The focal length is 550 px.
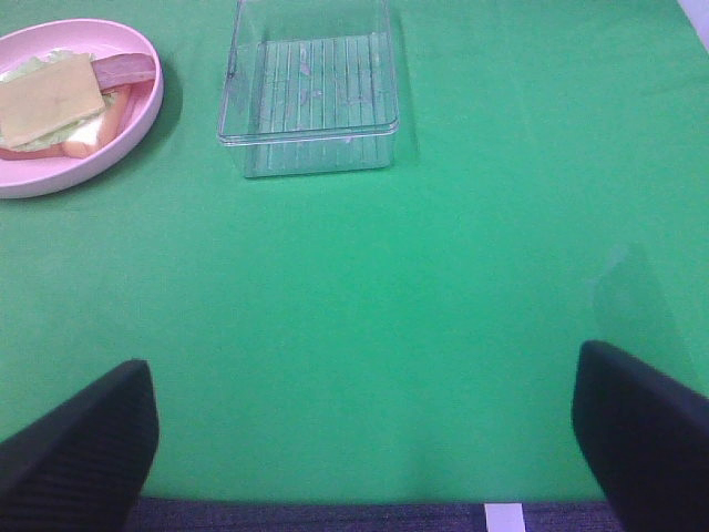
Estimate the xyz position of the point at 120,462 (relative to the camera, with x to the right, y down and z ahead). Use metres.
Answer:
(-0.044, 0.040, 0.104)

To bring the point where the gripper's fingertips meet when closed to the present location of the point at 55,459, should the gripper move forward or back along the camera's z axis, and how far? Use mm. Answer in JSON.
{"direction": "back", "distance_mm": 36}

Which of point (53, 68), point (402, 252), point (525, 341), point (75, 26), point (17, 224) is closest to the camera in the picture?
point (525, 341)

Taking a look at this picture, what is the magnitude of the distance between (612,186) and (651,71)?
0.455 feet

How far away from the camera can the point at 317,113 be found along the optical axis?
474 millimetres

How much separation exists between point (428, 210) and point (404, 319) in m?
0.092

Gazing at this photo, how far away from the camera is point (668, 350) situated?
0.335 meters

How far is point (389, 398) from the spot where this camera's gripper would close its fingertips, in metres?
0.222

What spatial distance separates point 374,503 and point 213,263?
0.195 metres

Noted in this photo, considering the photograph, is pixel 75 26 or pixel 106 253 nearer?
pixel 106 253

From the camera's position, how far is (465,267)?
1.244 ft

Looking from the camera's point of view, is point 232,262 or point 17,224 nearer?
point 232,262

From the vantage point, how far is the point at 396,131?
16.22 inches

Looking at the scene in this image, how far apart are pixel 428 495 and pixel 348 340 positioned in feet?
0.333

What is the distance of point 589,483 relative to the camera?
0.979 feet

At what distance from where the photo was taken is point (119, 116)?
473 millimetres

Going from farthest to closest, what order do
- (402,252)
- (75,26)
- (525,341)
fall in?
(75,26), (402,252), (525,341)

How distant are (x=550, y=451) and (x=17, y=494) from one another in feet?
0.956

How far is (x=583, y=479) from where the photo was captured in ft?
0.984

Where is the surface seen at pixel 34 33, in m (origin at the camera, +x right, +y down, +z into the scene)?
(-0.302, -0.200, 0.529)

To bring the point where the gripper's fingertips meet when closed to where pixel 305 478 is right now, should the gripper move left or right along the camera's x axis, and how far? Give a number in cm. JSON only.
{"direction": "left", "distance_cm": 2.8}

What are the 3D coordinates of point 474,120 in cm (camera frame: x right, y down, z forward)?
(9.9, -10.4, 45.8)

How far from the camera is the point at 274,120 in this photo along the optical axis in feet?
1.555

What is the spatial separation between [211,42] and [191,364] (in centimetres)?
33.4

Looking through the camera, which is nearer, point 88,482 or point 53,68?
point 88,482

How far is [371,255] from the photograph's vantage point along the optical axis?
391mm

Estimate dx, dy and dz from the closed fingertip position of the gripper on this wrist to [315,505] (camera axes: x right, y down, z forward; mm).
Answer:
(-22, 111, 186)
